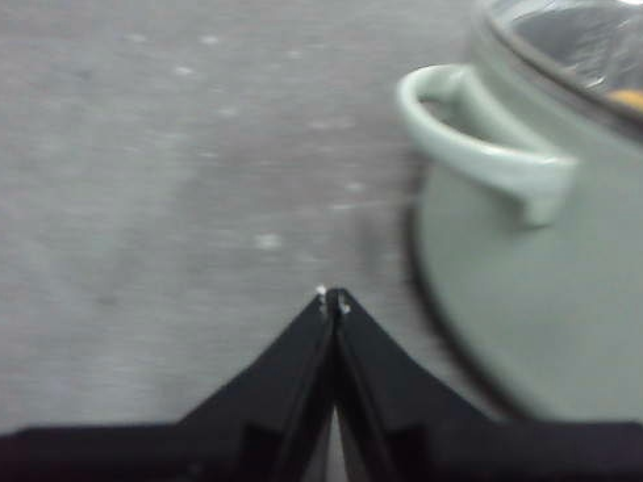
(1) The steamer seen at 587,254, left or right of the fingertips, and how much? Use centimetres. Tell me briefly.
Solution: Roughly 7.8 cm to the right.
